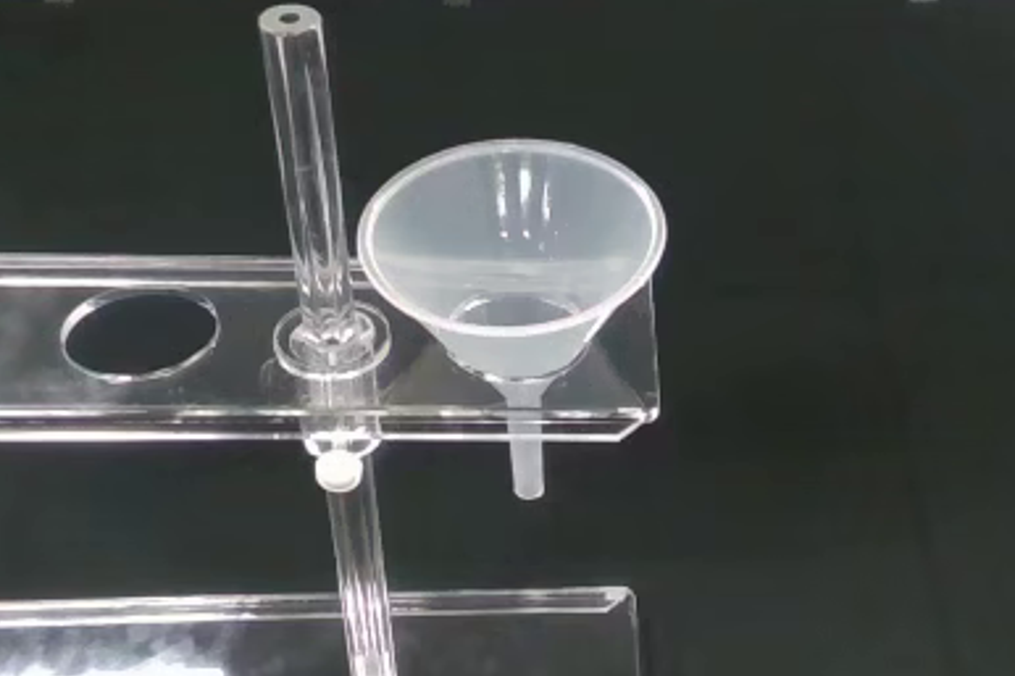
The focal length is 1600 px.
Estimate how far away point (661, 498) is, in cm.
68.4
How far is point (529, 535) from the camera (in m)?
0.666
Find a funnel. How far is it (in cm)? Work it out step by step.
Location: (514, 253)
Edges: (362, 223), (594, 342)
Size in the image = √((594 - 362)² + (342 - 223)²) = 261 px
Actual size ≈ 7.6 cm
Depth = focal length × actual size / size in the image = 1600 × 7.6 / 261 = 46.6 cm
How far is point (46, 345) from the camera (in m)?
0.475
